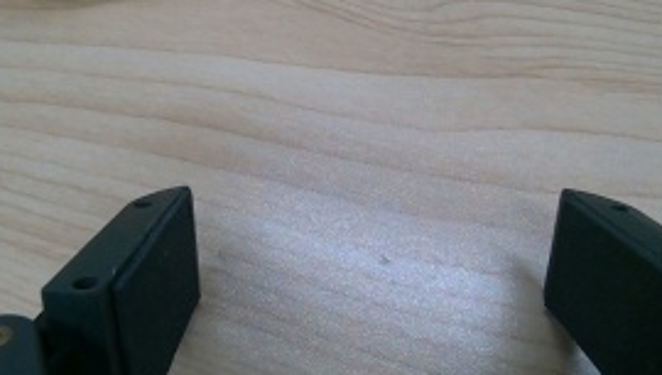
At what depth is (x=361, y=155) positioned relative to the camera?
4.73 inches

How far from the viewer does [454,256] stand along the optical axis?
0.355 feet

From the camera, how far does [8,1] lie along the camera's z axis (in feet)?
0.469

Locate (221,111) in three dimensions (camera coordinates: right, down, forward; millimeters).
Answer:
(-26, -18, 126)

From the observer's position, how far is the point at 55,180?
4.55 inches

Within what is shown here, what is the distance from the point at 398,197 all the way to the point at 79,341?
0.233 ft

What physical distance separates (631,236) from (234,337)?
0.069m

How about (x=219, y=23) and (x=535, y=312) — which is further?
(x=219, y=23)

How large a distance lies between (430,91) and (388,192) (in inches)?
1.19

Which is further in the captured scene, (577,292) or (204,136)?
(204,136)

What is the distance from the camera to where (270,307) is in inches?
4.03

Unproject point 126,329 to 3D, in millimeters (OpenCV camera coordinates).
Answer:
(-25, 17, 64)

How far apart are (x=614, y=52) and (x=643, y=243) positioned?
0.271 feet

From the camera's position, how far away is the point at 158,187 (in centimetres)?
11.5

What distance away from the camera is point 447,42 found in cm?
13.8

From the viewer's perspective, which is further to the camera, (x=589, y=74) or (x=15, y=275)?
(x=589, y=74)

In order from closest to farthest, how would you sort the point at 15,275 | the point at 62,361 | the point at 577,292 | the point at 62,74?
the point at 62,361
the point at 577,292
the point at 15,275
the point at 62,74

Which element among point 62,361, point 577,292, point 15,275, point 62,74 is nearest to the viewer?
point 62,361

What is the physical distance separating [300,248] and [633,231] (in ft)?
0.196

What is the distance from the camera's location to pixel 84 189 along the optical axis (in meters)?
0.114

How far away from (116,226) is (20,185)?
0.177ft

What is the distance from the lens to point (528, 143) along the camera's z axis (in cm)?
12.3

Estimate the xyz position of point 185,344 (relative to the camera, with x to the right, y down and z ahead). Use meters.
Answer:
(-0.027, 0.030, 0.099)
